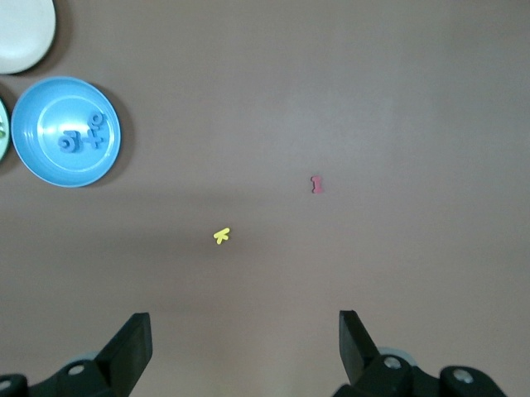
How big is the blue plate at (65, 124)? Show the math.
Physical size ≈ 19.9 cm
Edge pixels: (25, 91), (106, 172)
Size in the image = √((106 − 25)² + (172 − 91)²) = 115 px
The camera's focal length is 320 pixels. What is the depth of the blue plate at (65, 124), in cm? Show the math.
Distance = focal length × physical size ÷ size in the image = 320 × 19.9 ÷ 115 = 55.4 cm
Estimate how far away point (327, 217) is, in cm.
62.5
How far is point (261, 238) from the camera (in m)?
0.63
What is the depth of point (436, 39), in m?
0.58
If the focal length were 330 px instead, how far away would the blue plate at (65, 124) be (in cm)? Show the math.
Distance = focal length × physical size ÷ size in the image = 330 × 19.9 ÷ 115 = 57.1 cm
